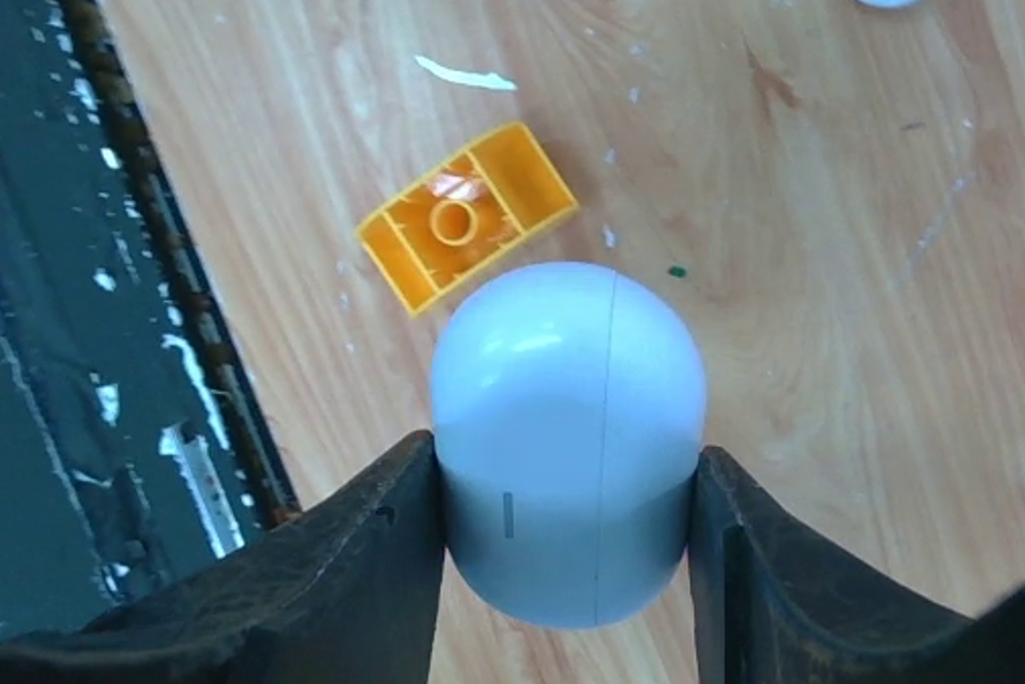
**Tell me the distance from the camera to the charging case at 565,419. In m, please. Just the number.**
0.118

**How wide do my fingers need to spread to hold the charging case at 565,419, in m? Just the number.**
0.038

